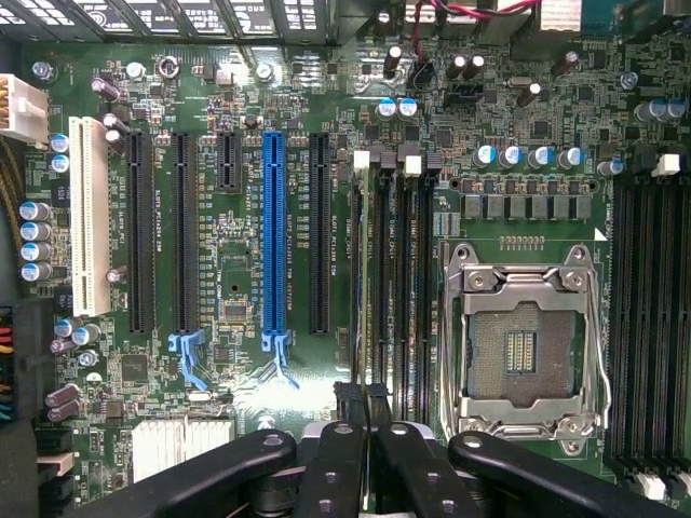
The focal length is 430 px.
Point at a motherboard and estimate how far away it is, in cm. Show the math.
Location: (279, 226)
Edge pixels: (22, 264), (680, 269)
Span in pixels = sqrt((680 - 22)^2 + (269 - 264)^2) = 658 px
True span ≈ 30.7 cm
Depth = focal length * true span / span in pixels = 430 * 30.7 / 658 = 20.1 cm
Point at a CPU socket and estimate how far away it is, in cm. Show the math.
Location: (524, 377)
Edge pixels: (524, 438), (527, 265)
Span in pixels = sqrt((527 - 524)^2 + (438 - 265)^2) = 173 px
True span ≈ 8.3 cm
Depth = focal length * true span / span in pixels = 430 * 8.3 / 173 = 20.6 cm
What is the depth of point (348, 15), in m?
0.191
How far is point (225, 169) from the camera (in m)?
0.192
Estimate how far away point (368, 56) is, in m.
0.197
